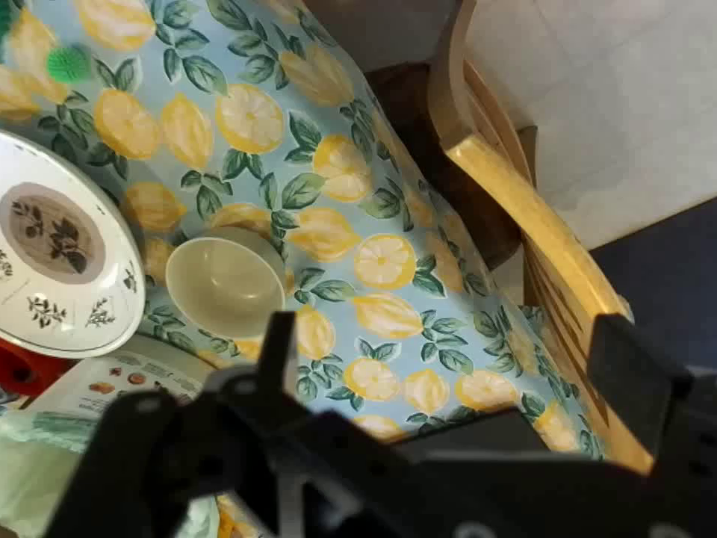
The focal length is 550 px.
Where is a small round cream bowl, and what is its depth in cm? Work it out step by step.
Location: (226, 284)
Edges: (166, 282), (282, 282)
Size in pixels = 282 - 166 = 116 px
Real size ≈ 13.9 cm
Depth = focal length · real size / size in pixels = 550 · 13.9 / 116 = 65.9 cm
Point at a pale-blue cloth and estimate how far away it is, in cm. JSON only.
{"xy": [379, 262], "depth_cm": 65.4}
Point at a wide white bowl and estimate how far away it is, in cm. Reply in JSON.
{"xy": [17, 239], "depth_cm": 76.2}
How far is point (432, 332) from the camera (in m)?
0.695
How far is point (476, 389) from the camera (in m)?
0.734
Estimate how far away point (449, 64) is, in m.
0.686
